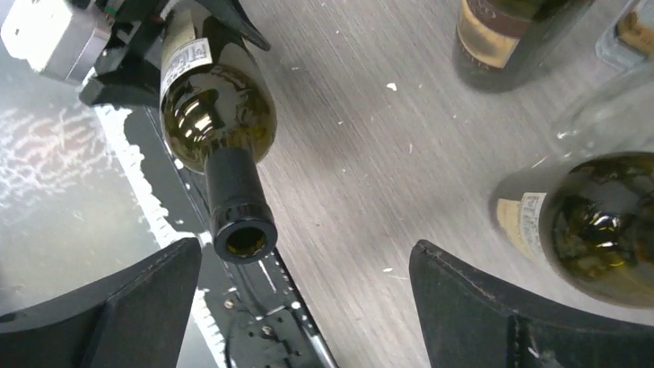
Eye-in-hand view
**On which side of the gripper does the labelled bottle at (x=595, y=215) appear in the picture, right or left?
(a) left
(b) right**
(b) right

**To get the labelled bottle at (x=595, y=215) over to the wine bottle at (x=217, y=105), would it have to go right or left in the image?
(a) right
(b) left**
(b) left

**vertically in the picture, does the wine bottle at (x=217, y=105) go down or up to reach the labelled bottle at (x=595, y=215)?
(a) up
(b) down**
(b) down

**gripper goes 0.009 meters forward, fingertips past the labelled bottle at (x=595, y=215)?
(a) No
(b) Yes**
(a) No

